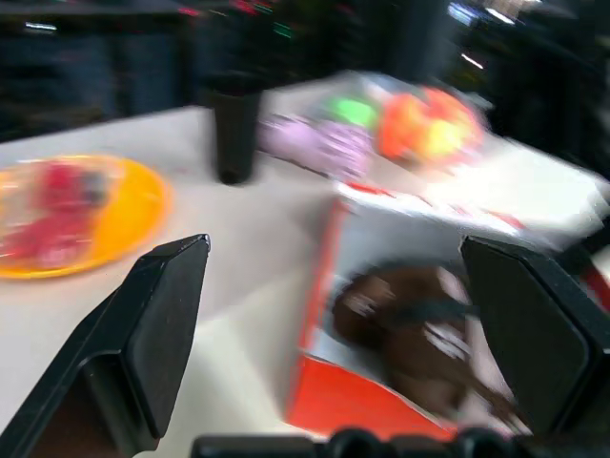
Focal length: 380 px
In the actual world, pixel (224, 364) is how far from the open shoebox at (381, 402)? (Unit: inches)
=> Best guess: 4.6 inches.
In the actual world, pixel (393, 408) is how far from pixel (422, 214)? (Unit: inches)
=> Best guess: 6.1 inches.
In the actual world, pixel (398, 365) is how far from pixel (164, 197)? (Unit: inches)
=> Best guess: 11.1 inches.
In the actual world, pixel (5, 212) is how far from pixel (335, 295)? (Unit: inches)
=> Best guess: 12.0 inches.
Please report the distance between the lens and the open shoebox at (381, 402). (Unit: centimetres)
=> Maybe 20.4 centimetres.
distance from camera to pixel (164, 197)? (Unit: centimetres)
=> That's 38.3 centimetres.
